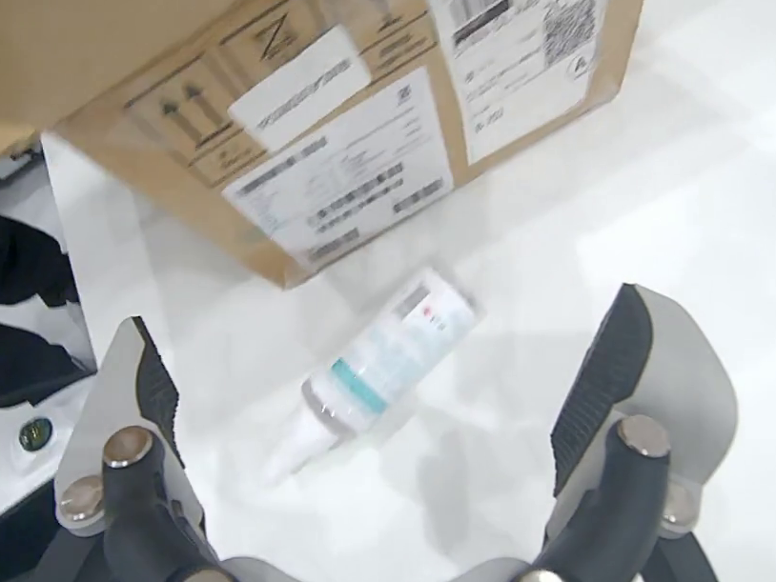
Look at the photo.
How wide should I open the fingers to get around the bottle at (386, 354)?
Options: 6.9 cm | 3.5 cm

3.5 cm

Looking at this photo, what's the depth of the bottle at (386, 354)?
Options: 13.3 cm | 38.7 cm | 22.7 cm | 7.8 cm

22.7 cm

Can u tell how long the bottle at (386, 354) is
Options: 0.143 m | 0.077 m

0.143 m

